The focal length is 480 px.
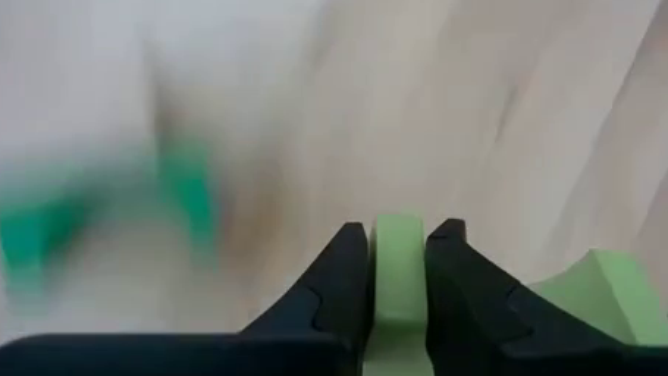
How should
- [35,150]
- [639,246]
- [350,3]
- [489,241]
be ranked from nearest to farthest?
[35,150], [350,3], [489,241], [639,246]

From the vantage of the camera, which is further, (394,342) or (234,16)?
(234,16)

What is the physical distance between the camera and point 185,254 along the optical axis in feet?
0.58

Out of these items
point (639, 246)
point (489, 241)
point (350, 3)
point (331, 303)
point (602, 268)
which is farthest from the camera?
point (639, 246)

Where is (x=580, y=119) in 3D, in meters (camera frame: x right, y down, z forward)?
(0.117, -0.032, 0.222)

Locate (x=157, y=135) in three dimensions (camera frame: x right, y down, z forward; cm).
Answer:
(-6.3, -1.9, 16.9)

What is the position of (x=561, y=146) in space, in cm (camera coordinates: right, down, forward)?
(10.6, -2.0, 22.0)

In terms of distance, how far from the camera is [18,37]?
154 mm

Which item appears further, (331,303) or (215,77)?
(215,77)

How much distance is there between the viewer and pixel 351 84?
0.618 feet

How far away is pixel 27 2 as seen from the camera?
15.4 cm

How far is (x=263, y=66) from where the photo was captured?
0.18 m

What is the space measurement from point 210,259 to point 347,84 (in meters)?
0.09

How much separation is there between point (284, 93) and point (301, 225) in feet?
0.17

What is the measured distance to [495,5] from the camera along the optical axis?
204 millimetres

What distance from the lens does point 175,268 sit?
0.576ft

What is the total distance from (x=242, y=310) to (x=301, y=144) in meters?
0.07

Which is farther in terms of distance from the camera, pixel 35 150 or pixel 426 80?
pixel 426 80

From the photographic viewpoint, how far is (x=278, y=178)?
0.18 meters

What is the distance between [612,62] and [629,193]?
6.5 centimetres

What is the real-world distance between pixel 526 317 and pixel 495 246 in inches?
6.21

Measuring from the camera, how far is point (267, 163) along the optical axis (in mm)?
182
